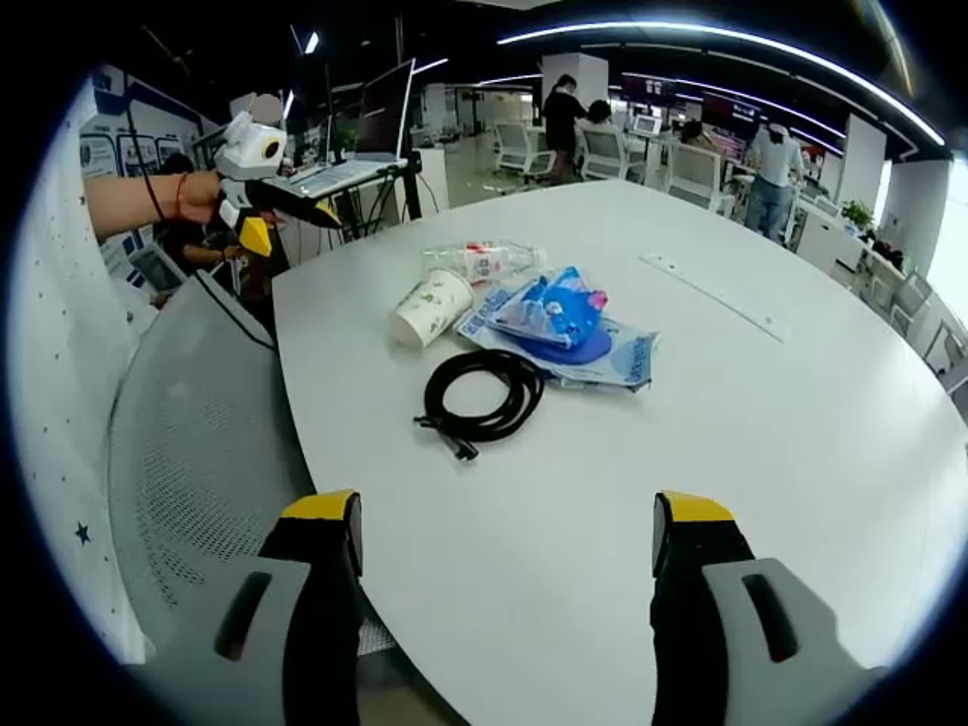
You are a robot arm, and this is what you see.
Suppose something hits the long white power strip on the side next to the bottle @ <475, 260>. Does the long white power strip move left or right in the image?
Right.
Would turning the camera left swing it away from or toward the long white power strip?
Away from.
